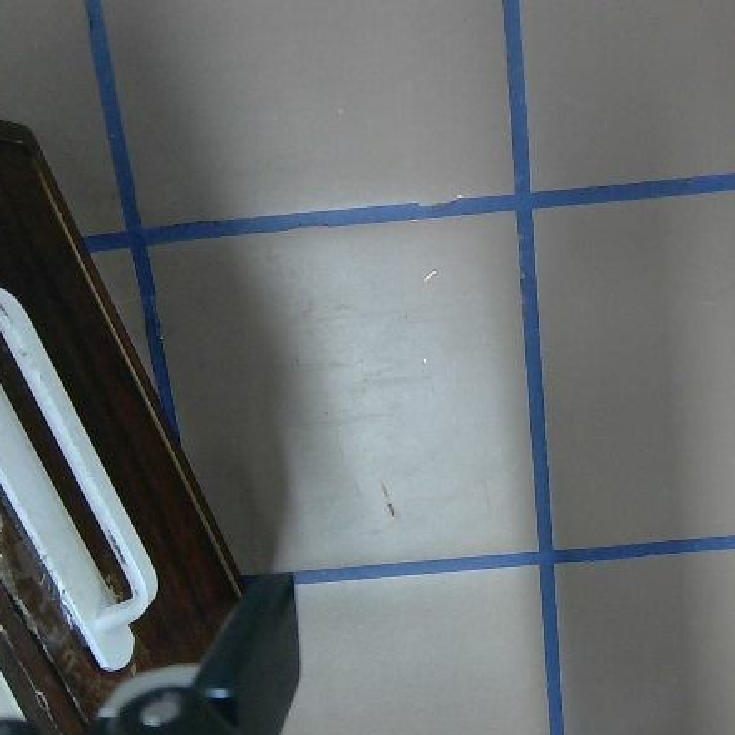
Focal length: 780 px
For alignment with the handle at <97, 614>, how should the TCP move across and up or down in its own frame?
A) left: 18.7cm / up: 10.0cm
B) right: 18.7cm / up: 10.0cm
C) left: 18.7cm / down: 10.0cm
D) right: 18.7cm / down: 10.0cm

C

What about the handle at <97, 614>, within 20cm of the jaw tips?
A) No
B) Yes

A

